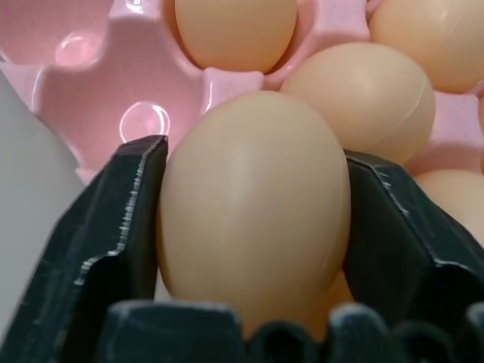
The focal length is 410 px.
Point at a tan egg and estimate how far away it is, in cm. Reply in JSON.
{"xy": [371, 93], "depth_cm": 10.5}
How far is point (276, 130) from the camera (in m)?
0.077
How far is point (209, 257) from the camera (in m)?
0.070
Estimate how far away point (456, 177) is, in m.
0.105
